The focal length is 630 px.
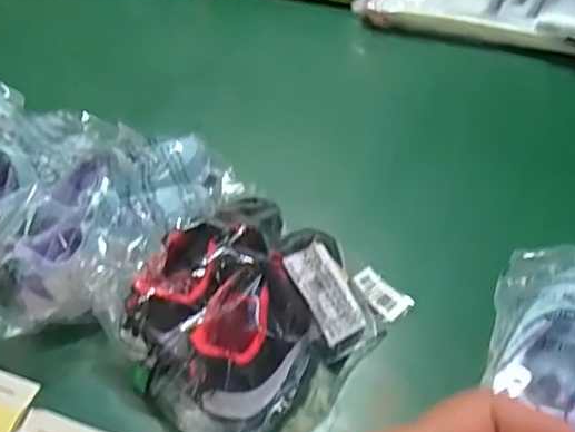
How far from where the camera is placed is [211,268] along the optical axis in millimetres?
502

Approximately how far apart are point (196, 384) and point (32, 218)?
234 mm

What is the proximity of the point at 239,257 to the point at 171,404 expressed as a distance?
0.380 ft

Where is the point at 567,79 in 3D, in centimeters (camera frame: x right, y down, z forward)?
(34.7, -16.8, 76.0)

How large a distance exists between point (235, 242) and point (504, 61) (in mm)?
486

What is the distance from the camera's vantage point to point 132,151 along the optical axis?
2.100 ft

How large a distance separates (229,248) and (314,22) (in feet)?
1.737

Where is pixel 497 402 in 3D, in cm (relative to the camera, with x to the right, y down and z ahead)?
(7.7, 6.8, 23.0)

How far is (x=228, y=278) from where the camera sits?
49.3cm

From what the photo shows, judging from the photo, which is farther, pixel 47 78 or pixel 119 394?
pixel 47 78

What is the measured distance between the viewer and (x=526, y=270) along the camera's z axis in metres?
0.520

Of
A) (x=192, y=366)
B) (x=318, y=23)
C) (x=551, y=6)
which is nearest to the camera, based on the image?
(x=192, y=366)

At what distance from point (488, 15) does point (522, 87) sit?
0.128 meters

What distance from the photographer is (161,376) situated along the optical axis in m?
0.484

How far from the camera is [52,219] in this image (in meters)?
0.587

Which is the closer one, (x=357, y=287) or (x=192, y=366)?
(x=192, y=366)

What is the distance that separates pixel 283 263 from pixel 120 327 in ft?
0.464

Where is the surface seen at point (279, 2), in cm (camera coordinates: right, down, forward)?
(-1.2, -33.2, 98.0)

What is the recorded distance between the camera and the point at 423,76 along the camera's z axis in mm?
816

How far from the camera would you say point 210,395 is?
1.501 ft

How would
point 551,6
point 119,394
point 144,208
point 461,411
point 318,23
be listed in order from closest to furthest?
point 461,411, point 119,394, point 144,208, point 551,6, point 318,23

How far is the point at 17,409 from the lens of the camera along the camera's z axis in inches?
18.20

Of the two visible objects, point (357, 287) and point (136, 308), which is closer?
point (136, 308)
